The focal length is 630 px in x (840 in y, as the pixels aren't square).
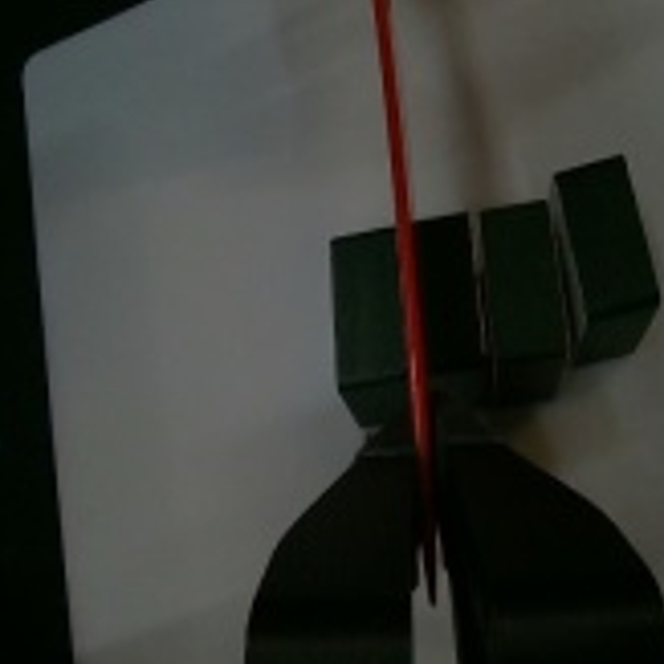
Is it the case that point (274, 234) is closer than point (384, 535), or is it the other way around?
point (384, 535)

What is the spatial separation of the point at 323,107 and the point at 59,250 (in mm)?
106

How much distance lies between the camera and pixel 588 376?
0.188m

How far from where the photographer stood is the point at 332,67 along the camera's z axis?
0.236 meters

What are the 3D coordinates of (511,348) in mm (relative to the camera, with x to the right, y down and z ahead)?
(47, 3, 160)

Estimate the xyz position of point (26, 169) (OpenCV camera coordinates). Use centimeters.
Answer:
(-11.9, -4.8, 25.5)

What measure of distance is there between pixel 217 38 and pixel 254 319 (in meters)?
0.091

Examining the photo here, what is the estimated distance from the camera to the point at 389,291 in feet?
0.580

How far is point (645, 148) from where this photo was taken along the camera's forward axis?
0.202m

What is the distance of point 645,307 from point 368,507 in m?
0.100

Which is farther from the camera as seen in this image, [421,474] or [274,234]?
[274,234]

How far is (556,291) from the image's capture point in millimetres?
162

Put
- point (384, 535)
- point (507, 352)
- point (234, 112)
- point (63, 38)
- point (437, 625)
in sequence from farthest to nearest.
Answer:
point (63, 38), point (234, 112), point (437, 625), point (507, 352), point (384, 535)

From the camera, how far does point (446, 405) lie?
5.09 inches

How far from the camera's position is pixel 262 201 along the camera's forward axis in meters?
0.228

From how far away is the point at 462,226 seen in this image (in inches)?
6.85

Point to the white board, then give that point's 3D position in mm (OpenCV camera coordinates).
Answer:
[189, 254], at (-50, -21, 229)

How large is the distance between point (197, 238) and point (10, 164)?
0.086 m
